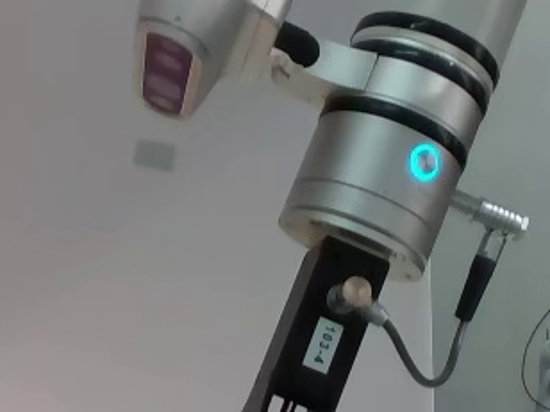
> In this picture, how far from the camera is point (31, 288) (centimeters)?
roughly 83.4 centimeters
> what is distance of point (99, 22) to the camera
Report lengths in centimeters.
roughly 82.5 centimeters
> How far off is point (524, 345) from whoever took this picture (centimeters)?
roughly 253.8 centimeters
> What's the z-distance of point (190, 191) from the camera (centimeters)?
roughly 81.6 centimeters
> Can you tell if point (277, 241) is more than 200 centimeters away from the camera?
no
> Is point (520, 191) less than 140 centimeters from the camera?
no
